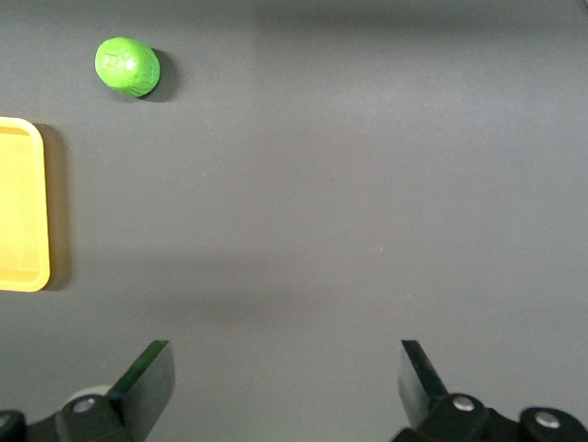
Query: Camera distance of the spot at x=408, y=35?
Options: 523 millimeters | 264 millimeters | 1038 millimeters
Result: 523 millimeters
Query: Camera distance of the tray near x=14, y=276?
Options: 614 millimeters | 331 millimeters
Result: 614 millimeters
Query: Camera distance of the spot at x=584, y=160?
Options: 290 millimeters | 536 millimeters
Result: 536 millimeters
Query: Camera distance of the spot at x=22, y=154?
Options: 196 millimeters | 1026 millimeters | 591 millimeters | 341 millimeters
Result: 591 millimeters
